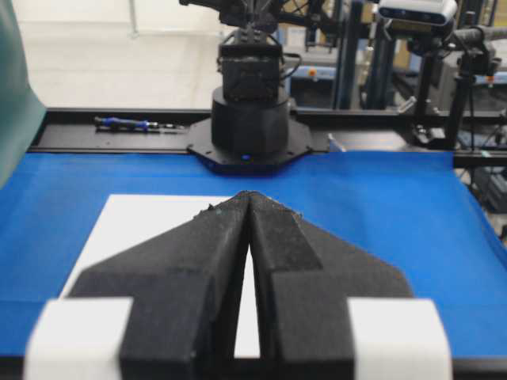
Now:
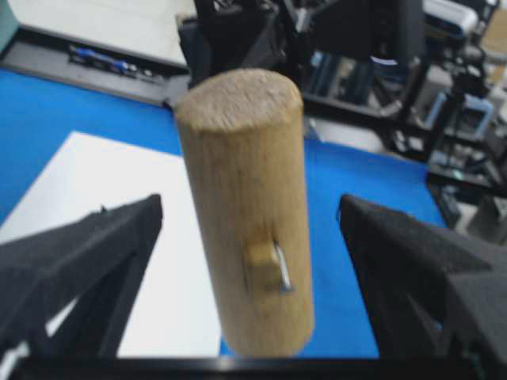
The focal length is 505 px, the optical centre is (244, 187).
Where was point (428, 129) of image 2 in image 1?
[447, 116]
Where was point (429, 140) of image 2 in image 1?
[449, 127]
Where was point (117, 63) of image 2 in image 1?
[140, 123]
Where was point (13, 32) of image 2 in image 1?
[42, 117]
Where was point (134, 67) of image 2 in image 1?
[156, 123]
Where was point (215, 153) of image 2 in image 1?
moved
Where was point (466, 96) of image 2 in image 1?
[475, 75]
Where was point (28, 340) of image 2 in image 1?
on the gripper
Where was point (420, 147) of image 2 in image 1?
[442, 135]
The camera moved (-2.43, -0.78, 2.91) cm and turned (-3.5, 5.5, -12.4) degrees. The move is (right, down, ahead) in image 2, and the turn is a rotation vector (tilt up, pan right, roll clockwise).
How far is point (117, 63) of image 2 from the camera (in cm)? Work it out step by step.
Match in image 1: (140, 123)
Lens distortion: small
With the camera's turn undone = (140, 123) rotated by (3.5, -5.5, 12.4) degrees = (108, 63)
Shift in x = 108 − 117 = -9 px, too small to triangulate
Depth by eye ≈ 83.2 cm
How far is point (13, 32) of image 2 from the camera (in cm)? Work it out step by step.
Match in image 1: (42, 117)
Lens distortion: small
With the camera's turn undone = (42, 117) rotated by (3.5, -5.5, 12.4) degrees = (5, 32)
Shift in x = 5 − 13 = -8 px, too small to triangulate
Depth by eye ≈ 82.0 cm
